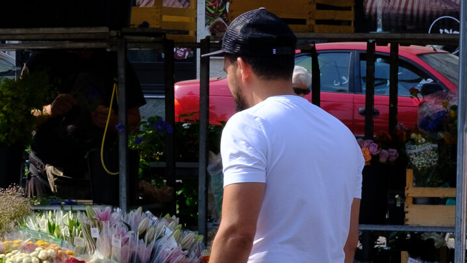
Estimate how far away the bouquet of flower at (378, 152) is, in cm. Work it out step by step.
Opposite edges: (362, 153), (398, 151)
Actual span ≈ 21.3 cm
Apparent span = √((398 - 362)² + (153 - 151)²) = 36 px
Focal length ≈ 2900 px
Distance = focal length × actual span / apparent span = 2900 × 21.3 / 36 = 1715.8 cm
